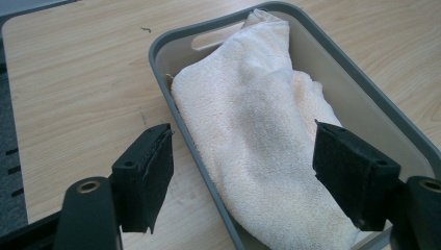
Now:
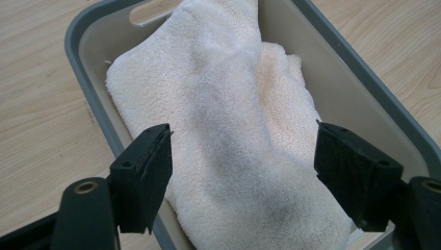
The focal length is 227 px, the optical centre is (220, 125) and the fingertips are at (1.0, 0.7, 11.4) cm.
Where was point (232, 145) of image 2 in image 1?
[276, 131]
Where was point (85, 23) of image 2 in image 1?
[163, 42]
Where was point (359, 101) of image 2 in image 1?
[372, 116]
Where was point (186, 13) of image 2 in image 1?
[236, 42]
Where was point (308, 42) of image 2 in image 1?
[328, 71]
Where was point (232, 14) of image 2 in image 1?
[270, 46]
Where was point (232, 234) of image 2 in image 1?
[272, 204]
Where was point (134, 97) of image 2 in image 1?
[194, 97]
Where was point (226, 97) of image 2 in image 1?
[271, 98]
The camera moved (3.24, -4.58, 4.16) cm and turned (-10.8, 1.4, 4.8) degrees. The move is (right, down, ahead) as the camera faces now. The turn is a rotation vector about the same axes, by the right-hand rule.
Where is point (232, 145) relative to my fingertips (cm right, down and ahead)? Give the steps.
Same point in image 1: (276, 131)
Lens distortion: small
Without the rotation = (276, 131) rotated by (10.8, -1.4, -4.8) degrees = (269, 83)
Parallax in y = 83 - 145 = -62 px
Pixels from centre = 83 - 125 = -42 px
Depth = (focal length × move down - pixels from centre × move ahead) / parallax = (227 × (-4.58) - (-42) × 4.16) / (-62) = (-1039.66 - (-174.72)) / (-62) = -864.94 / (-62) = 14.0 cm
Right of the camera = (x - centre x) × depth / focal length = (232 - 220) × 14.0 / 227 = 0.7 cm
Down from the camera = (y - centre y) × depth / focal length = (145 - 125) × 14.0 / 227 = 1.2 cm
From the fingertips = (right, down, depth) - fingertips = (0.7, 1.2, 14.0) - (1.0, 0.7, 11.4) = (-0.3, 0.5, 2.6) cm
Is that point where the fingertips would close? no
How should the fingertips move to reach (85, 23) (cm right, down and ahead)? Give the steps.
Same point in image 1: (163, 42)
Lens distortion: small
Without the rotation = (163, 42) rotated by (10.8, -1.4, -4.8) degrees = (142, -5)
Parallax in x = 142 - 85 = 57 px
Pixels from centre = 142 - 220 = -78 px
Depth = (focal length × move right - pixels from centre × move ahead) / parallax = (227 × 3.24 - (-78) × 4.16) / 57 = (735.48 - (-324.48)) / 57 = 1059.96 / 57 = 18.6 cm
Right of the camera = (x - centre x) × depth / focal length = (85 - 220) × 18.6 / 227 = -11.1 cm
Down from the camera = (y - centre y) × depth / focal length = (23 - 125) × 18.6 / 227 = -8.4 cm
From the fingertips = (right, down, depth) - fingertips = (-11.1, -8.4, 18.6) - (1.0, 0.7, 11.4) = (-12.1, -9.1, 7.2) cm
Is that point where the fingertips would close? no
